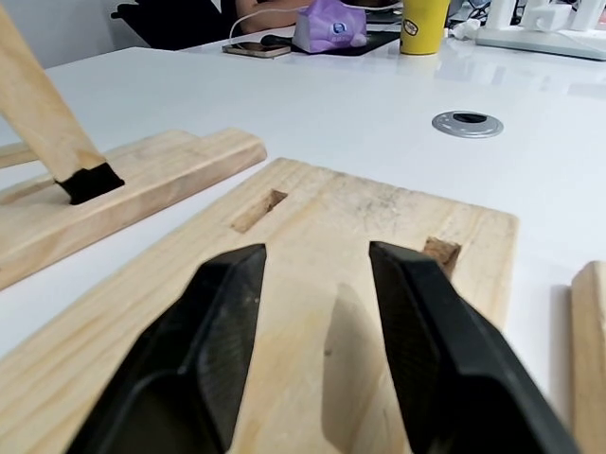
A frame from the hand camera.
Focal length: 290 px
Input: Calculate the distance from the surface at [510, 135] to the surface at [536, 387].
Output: Around 27.9 cm.
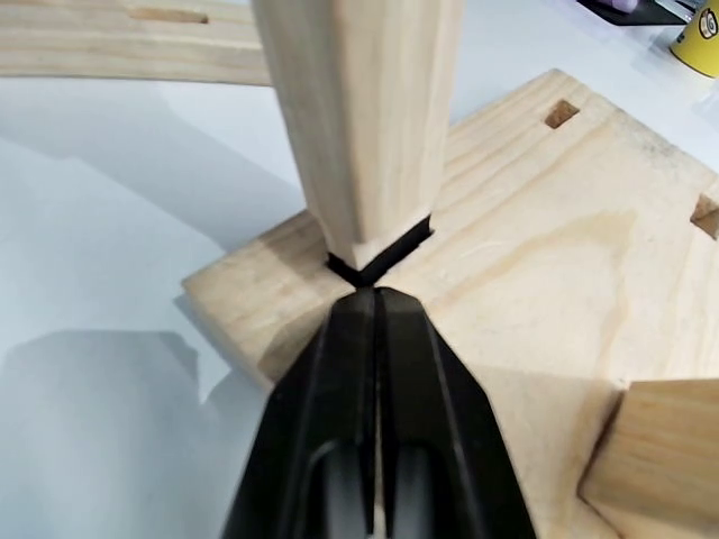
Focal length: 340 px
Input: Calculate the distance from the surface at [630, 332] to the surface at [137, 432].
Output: Around 15.7 cm.
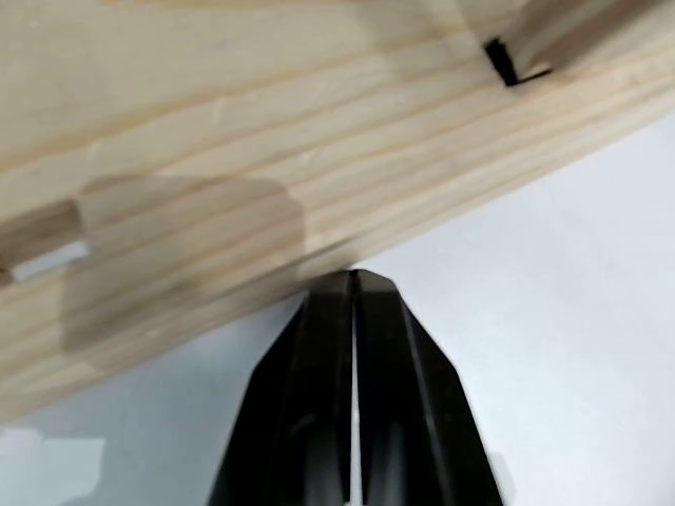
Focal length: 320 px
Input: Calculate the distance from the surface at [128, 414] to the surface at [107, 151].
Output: Around 6.9 cm.
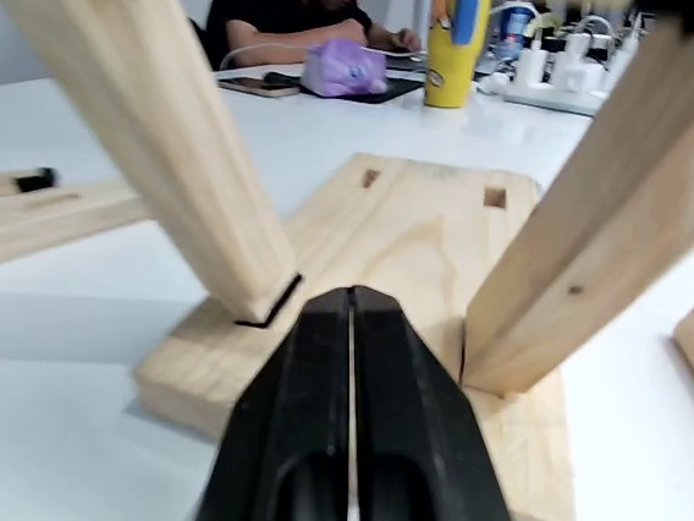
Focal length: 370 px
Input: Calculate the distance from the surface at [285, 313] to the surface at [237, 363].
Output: Around 2.9 cm.
